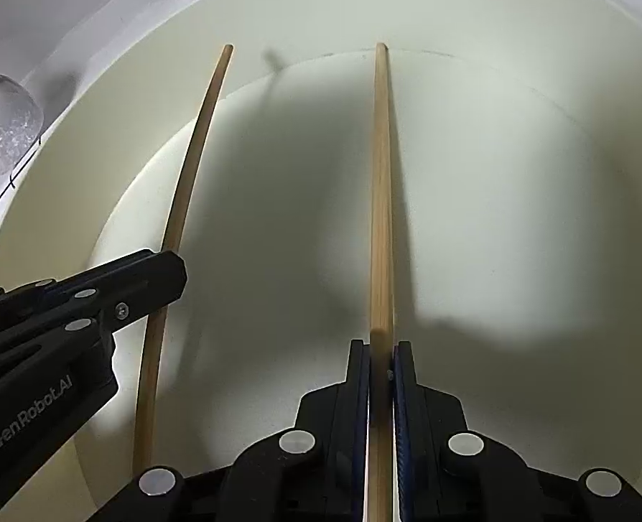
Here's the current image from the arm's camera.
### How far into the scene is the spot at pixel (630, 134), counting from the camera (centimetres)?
11.3 cm, roughly.

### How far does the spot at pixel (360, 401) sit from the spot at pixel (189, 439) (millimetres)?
95 mm

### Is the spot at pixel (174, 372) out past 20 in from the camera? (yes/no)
No.

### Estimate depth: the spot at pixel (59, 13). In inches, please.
Its depth is about 14.3 in.

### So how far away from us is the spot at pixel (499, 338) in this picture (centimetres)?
The spot at pixel (499, 338) sits about 12.7 cm away.

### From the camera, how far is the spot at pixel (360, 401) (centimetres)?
Estimated at 9.3 cm.

